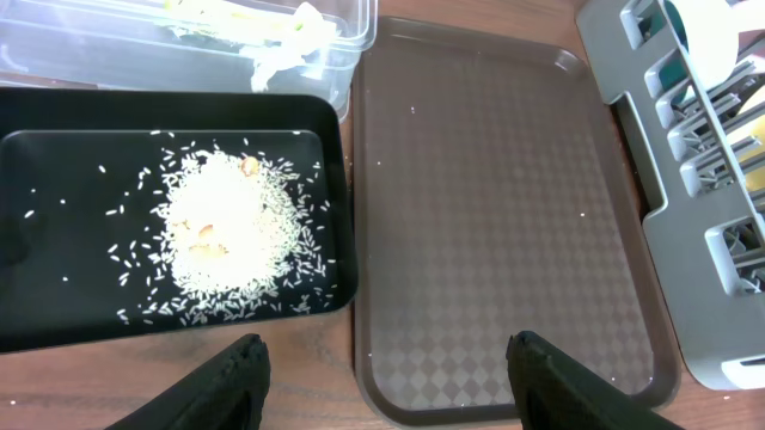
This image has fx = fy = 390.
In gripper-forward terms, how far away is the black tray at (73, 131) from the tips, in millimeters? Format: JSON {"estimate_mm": 238}
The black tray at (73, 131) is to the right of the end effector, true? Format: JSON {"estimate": false}
